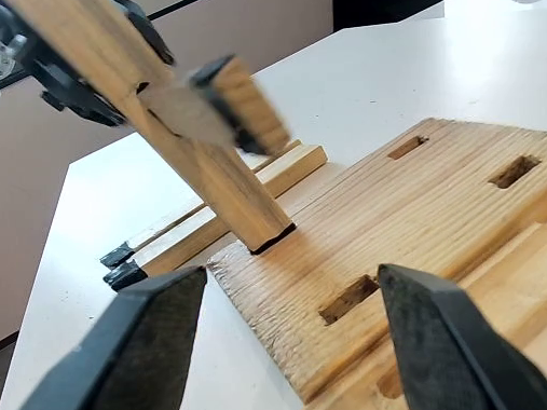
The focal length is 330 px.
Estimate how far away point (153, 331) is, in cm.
7.0
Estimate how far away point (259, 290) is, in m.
0.187
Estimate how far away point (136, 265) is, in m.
0.274
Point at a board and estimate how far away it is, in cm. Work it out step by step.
Location: (445, 193)
Opposite edges: (254, 333), (537, 132)
Span in the image = √((537 - 254)² + (333 - 132)²) = 347 px
Physical span ≈ 20.3 cm
Depth = focal length · physical span / span in the image = 330 · 20.3 / 347 = 19.3 cm
